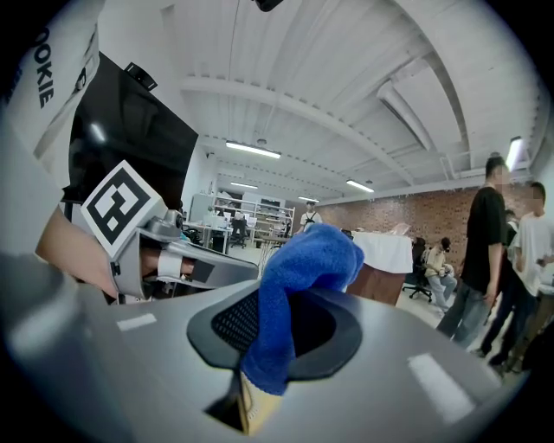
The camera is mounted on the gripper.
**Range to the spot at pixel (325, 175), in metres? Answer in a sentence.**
The spot at pixel (325, 175) lies at roughly 4.120 m from the camera.

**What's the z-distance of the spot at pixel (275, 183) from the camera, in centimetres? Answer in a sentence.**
The camera is separated from the spot at pixel (275, 183) by 494.5 cm.

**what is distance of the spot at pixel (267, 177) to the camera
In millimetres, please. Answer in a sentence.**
The spot at pixel (267, 177) lies at roughly 4858 mm from the camera.

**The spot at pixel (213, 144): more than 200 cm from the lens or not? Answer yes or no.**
yes

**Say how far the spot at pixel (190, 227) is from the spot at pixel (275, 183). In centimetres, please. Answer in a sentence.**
The real-world distance between the spot at pixel (190, 227) and the spot at pixel (275, 183) is approximately 339.9 cm.

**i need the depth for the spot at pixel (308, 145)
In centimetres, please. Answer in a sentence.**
The z-distance from the camera to the spot at pixel (308, 145) is 279.6 cm.

